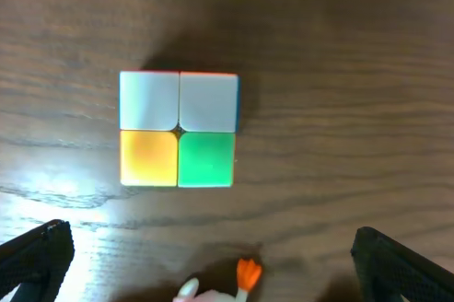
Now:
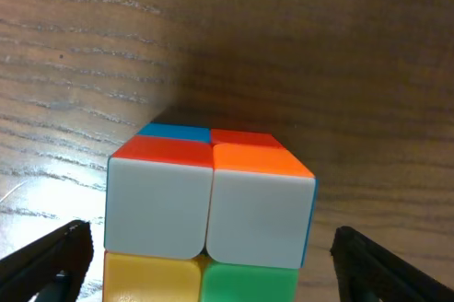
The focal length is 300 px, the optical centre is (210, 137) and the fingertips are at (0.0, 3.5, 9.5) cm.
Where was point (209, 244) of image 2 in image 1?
[180, 120]
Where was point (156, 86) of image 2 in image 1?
[139, 46]
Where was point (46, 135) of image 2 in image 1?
[65, 86]
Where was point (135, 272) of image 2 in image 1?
[138, 141]
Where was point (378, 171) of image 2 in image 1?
[295, 97]
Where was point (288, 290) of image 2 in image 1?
[228, 146]
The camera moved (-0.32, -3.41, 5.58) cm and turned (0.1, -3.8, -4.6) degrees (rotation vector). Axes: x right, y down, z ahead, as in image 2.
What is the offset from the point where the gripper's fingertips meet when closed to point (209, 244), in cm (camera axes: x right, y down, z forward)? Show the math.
Match in image 1: (180, 120)
Lens distortion: small
With the camera's turn undone = (180, 120) rotated by (-0.1, 3.8, 4.6) degrees = (201, 119)
Disparity in y = 119 - 244 = -125 px
Pixels from centre = 119 - 137 = -18 px
Depth = (focal length · move down - pixels from centre · move ahead) / disparity = (300 · (-3.41) - (-18) · 5.58) / (-125) = (-1023 - (-100.44)) / (-125) = -922.56 / (-125) = 7.4 cm
Right of the camera = (x - centre x) · depth / focal length = (209 - 210) · 7.4 / 300 = 0.0 cm
Down from the camera = (y - centre y) · depth / focal length = (244 - 137) · 7.4 / 300 = 2.6 cm
Offset = (right, down, depth) - fingertips = (0.0, 2.6, 7.4) - (0.0, 3.5, 9.5) = (0.0, -0.9, -2.1) cm
Would closing now pinch that exact spot? maybe
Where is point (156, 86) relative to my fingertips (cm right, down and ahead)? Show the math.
Match in image 1: (139, 46)
Lens distortion: small
With the camera's turn undone = (139, 46) rotated by (-0.1, 3.8, 4.6) degrees = (167, 43)
Disparity in y = 43 - 86 = -43 px
Pixels from centre = 43 - 137 = -94 px
Depth = (focal length · move down - pixels from centre · move ahead) / disparity = (300 · (-3.41) - (-94) · 5.58) / (-43) = (-1023 - (-524.52)) / (-43) = -498.48 / (-43) = 11.6 cm
Right of the camera = (x - centre x) · depth / focal length = (156 - 210) · 11.6 / 300 = -2.1 cm
Down from the camera = (y - centre y) · depth / focal length = (86 - 137) · 11.6 / 300 = -2.0 cm
Offset = (right, down, depth) - fingertips = (-2.1, -2.0, 11.6) - (0.0, 3.5, 9.5) = (-2.1, -5.5, 2.1) cm
Would closing now pinch that exact spot? no
